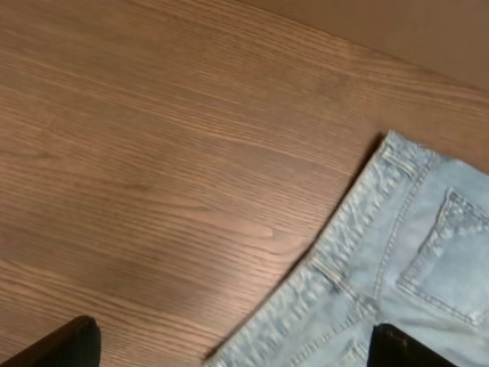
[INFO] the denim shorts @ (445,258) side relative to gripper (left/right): right
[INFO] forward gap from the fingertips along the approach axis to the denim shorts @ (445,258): 28.8 cm
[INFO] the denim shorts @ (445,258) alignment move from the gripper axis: 24.2 cm right / 17.1 cm down
